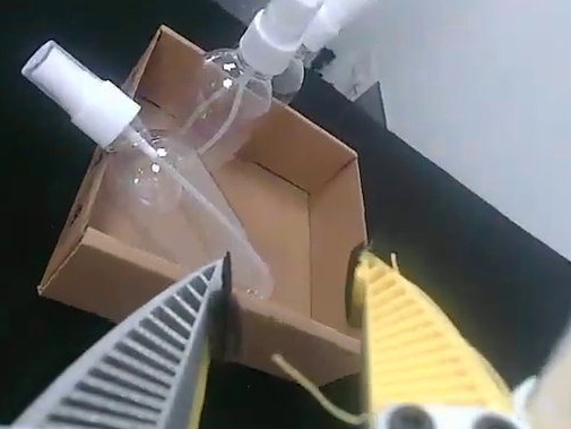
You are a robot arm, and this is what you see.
> Which has the larger depth value, the box near (335, 177) or the point at (378, 291)?
Farther: the box near (335, 177)
> how far between the box near (335, 177) and the point at (413, 109)
Somewhere around 87.4 centimetres.
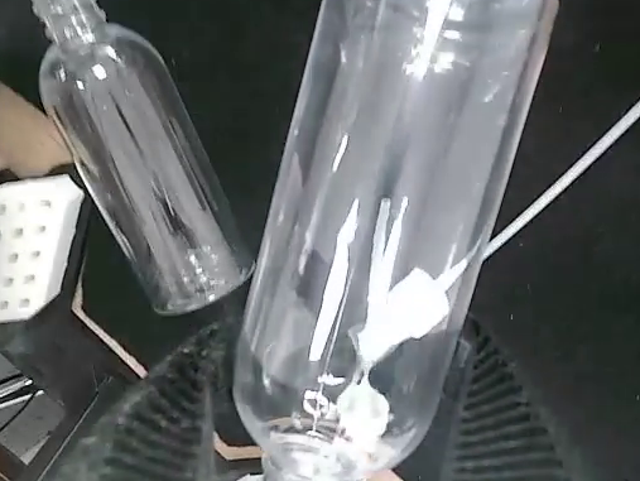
> Which has the larger depth value, the bottle near (394, 187) or the point at (59, 297)?
Farther: the point at (59, 297)
> how far between the point at (587, 263) and the bottle near (394, 187)
Somewhere around 13.2 centimetres.
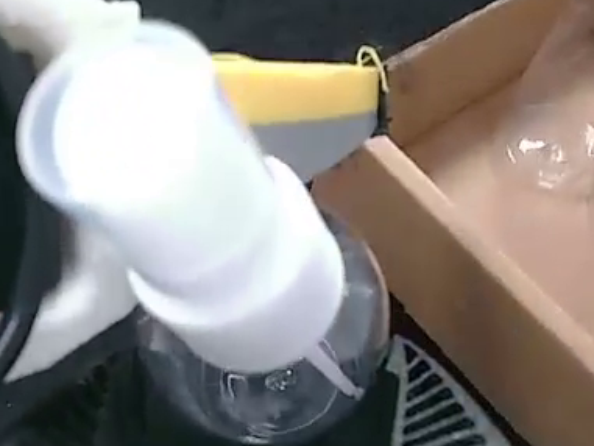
> Which has the larger depth value, the point at (499, 225) or the point at (325, 159)?
Farther: the point at (499, 225)
> how far between the point at (325, 159) and the point at (332, 292)
Somewhere around 3.5 centimetres.
